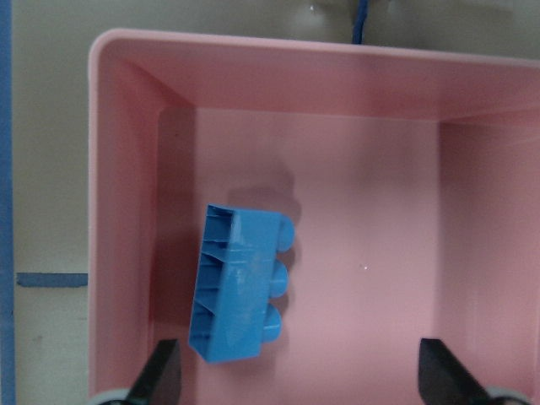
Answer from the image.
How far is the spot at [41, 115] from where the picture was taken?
Roughly 0.273 m from the viewpoint.
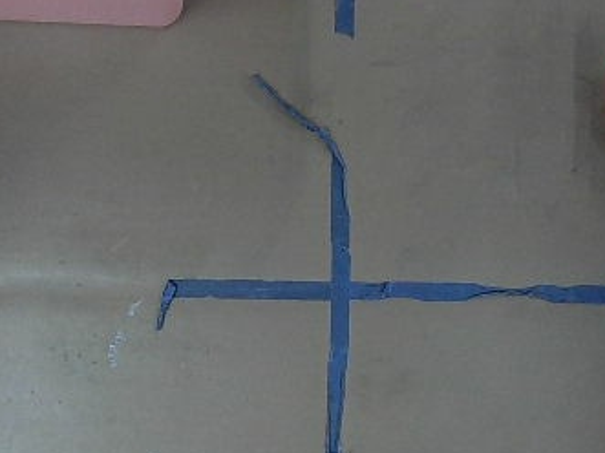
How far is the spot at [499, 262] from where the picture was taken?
Roughly 0.462 m from the viewpoint.
